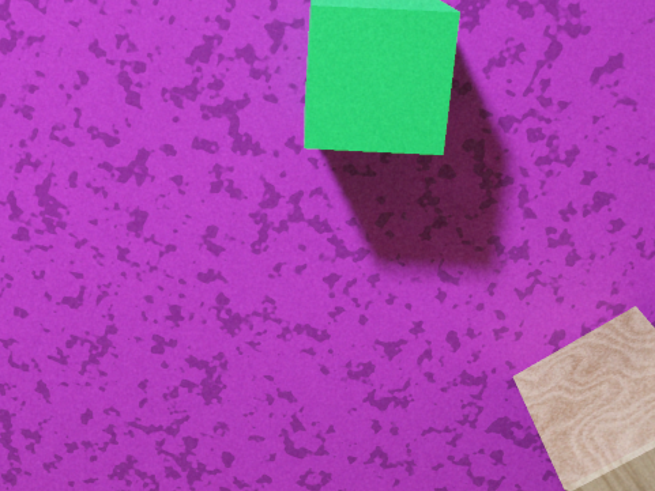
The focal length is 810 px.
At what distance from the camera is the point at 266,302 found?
0.27 m

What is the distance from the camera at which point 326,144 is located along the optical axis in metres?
0.21

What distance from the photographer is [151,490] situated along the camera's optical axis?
0.30 meters

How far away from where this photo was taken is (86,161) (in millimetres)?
252

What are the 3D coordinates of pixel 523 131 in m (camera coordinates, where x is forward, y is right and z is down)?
(0.252, 0.060, -0.035)

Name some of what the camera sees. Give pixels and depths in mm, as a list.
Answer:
- block (379,74): 208 mm

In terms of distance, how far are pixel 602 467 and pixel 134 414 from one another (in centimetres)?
15.5

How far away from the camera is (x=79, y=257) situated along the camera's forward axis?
0.866 ft

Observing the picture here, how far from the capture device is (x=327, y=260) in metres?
0.27

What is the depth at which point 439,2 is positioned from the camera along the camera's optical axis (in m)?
0.23

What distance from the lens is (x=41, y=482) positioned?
0.975 feet

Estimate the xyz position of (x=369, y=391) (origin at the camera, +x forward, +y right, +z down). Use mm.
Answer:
(286, 14, 51)
